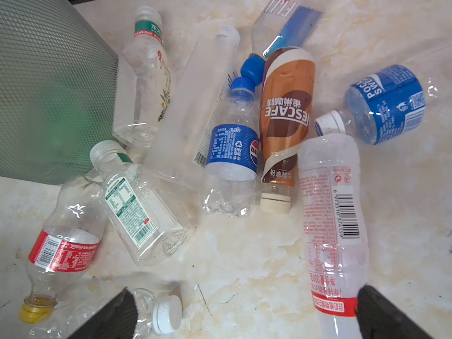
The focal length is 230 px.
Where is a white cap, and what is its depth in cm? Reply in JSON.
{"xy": [167, 310], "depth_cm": 23.4}
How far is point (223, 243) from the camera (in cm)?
26.8
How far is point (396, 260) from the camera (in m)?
0.223
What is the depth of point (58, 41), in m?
0.232
